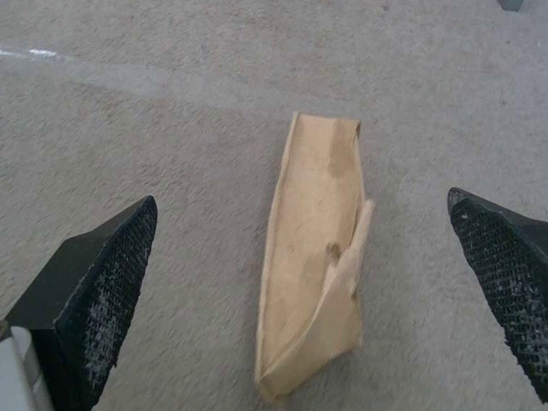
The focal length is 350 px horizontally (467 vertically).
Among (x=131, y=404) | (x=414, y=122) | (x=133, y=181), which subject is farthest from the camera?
(x=414, y=122)

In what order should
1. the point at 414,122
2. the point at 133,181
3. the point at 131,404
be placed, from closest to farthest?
the point at 131,404 → the point at 133,181 → the point at 414,122

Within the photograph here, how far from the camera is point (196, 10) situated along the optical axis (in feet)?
1.612

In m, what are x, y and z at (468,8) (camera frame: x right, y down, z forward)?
(0.332, -0.253, 0.596)

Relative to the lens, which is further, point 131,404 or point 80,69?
point 80,69

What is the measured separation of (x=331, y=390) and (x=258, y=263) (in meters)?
0.092

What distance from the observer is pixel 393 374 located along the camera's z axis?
0.827 feet

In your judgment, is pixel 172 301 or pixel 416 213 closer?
pixel 172 301

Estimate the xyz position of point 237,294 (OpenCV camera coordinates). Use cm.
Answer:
(-2.8, 5.1, 27.3)

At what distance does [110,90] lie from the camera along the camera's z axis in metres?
0.380

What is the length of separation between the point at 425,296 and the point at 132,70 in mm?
352

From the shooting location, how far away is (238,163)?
34.6cm

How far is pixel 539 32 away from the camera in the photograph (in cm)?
57.6

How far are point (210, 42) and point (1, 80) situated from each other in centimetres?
23.0

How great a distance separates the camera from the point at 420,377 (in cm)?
25.4

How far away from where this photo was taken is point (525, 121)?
0.437 m

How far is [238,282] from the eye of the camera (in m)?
0.278

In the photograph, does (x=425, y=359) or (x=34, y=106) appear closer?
(x=425, y=359)

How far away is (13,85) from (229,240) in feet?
0.895

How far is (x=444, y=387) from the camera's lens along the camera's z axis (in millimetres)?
252

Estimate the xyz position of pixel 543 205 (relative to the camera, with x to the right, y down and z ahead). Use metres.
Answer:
(0.276, 0.000, 0.360)

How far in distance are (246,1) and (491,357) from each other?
1.483 ft

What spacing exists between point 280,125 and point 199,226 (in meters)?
0.133
